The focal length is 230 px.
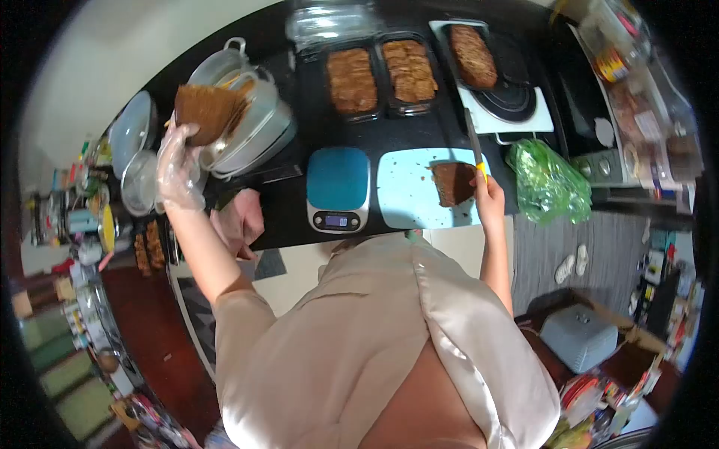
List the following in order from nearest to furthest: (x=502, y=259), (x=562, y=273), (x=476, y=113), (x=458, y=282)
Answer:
(x=458, y=282) < (x=502, y=259) < (x=476, y=113) < (x=562, y=273)

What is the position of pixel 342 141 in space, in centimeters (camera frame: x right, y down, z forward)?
(-3.9, -21.9, 54.2)

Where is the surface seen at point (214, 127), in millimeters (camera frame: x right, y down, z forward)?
(-226, -161, 285)

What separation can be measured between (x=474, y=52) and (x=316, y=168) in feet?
1.614

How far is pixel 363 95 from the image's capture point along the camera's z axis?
17.22 inches

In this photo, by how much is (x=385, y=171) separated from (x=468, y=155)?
21.8 centimetres

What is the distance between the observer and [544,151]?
39.0 cm

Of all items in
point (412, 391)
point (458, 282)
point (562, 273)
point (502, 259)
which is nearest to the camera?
point (412, 391)

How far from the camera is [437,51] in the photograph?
0.443 metres

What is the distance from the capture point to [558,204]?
0.406 m

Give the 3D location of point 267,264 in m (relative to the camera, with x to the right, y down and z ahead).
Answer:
(-0.613, 0.233, 1.458)

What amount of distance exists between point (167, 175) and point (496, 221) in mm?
550

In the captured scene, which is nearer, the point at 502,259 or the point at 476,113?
the point at 502,259

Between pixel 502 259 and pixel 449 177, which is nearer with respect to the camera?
pixel 502 259

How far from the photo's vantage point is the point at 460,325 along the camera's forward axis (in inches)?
8.33

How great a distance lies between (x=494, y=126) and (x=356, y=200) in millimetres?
390

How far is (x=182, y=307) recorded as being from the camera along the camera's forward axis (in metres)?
1.622

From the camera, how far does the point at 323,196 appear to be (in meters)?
0.546

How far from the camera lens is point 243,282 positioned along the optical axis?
1392 mm

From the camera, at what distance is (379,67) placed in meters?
0.430

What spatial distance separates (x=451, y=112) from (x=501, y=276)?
40.8 cm

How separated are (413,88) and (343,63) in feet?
0.576

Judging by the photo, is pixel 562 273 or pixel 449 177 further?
pixel 562 273
